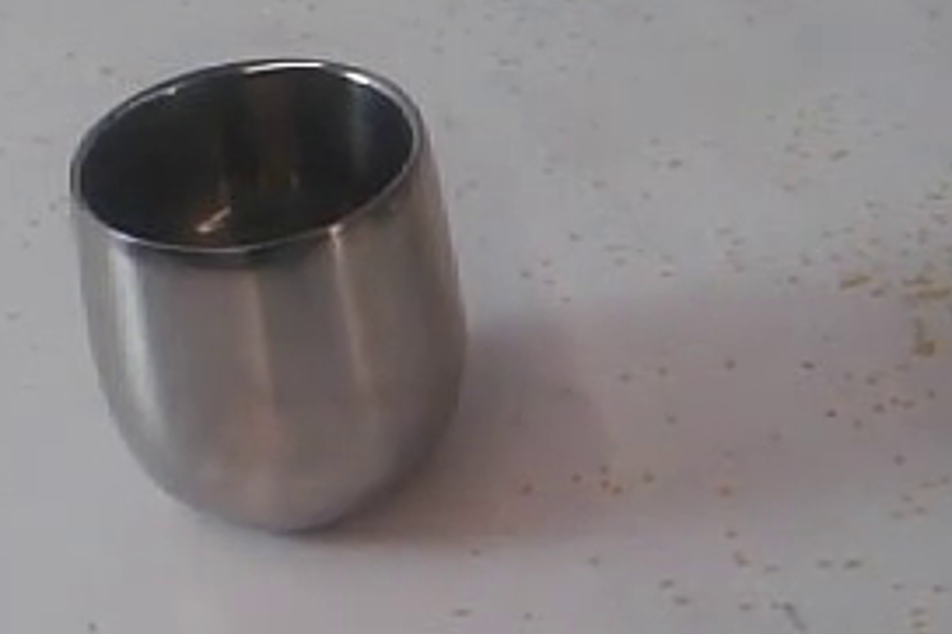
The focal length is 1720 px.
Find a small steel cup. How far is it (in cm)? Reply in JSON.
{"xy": [271, 299], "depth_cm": 30.6}
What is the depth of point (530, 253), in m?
0.416
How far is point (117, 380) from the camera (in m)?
0.340
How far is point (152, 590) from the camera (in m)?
0.346
